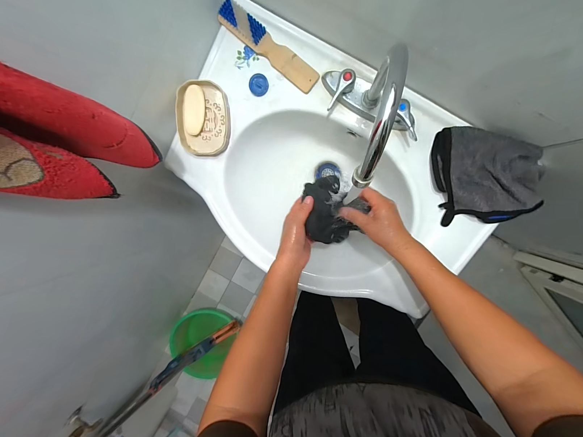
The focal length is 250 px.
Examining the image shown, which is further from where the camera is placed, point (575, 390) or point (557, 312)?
point (557, 312)

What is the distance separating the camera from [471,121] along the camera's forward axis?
16.84 inches

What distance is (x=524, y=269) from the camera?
43.31 inches

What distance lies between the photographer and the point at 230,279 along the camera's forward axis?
1.33 m

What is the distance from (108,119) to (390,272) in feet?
1.66

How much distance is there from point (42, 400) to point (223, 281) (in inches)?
29.26

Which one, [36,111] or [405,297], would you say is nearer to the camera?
[36,111]

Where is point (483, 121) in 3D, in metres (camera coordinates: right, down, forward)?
(0.325, -0.166, 0.417)

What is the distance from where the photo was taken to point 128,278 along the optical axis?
0.94 meters

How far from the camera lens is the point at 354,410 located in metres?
0.26

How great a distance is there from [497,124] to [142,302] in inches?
50.93

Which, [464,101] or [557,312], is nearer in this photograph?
[464,101]

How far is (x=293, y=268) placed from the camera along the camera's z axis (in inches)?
15.89

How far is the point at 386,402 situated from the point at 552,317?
134.8 cm

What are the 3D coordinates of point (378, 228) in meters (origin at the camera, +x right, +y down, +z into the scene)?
(0.141, 0.016, 0.398)

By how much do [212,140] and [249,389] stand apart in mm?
426

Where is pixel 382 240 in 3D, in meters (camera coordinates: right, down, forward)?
(0.147, 0.035, 0.396)

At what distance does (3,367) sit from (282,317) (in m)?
0.73

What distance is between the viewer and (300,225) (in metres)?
0.41

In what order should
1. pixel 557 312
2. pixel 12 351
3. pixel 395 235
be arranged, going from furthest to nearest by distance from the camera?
pixel 557 312
pixel 12 351
pixel 395 235

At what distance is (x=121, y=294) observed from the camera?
3.075ft

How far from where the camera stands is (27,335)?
0.63m

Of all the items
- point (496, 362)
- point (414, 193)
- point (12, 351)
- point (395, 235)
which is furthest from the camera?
point (12, 351)
